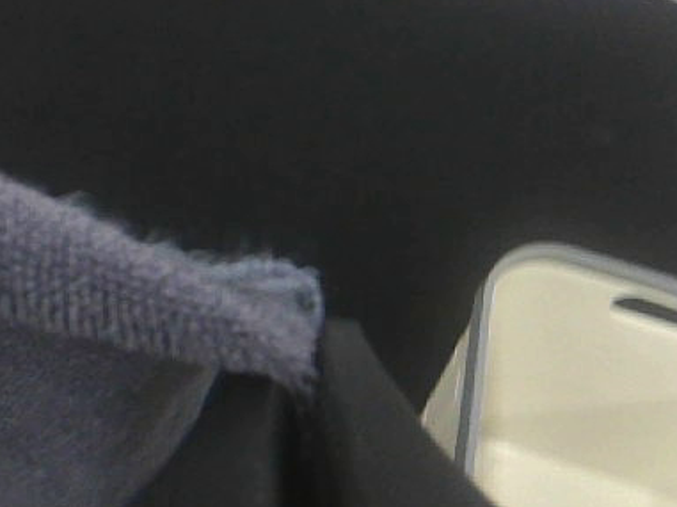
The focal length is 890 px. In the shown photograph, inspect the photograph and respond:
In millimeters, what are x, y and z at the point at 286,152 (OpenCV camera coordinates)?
(-42, -82, 712)

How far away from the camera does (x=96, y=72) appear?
2.339 ft

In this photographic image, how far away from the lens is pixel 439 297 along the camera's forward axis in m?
0.67

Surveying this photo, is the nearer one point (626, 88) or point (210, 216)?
point (210, 216)

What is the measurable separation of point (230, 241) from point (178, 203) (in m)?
0.05

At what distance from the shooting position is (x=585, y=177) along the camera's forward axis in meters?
0.76

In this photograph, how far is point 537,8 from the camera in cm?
86.7

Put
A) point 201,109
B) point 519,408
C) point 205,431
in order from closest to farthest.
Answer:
point 205,431 → point 519,408 → point 201,109

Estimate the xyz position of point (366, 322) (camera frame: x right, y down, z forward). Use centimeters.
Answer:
(2.0, 4.9, 65.1)

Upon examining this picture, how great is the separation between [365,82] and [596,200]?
217mm

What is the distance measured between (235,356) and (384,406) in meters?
0.02

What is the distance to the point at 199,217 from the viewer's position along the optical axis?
2.179 ft

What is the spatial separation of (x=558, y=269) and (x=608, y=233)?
0.30m

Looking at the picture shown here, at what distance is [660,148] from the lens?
799mm

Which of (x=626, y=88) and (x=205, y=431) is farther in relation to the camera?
(x=626, y=88)

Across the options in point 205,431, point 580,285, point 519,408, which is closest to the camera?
point 205,431

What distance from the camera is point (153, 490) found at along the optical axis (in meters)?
0.08

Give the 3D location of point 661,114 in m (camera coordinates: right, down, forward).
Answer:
(0.295, -0.128, 0.823)

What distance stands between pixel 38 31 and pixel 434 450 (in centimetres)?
71.4

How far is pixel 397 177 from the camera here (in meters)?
0.72

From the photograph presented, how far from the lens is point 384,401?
97mm

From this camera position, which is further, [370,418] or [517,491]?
[517,491]

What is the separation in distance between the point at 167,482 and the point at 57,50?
69.7 cm
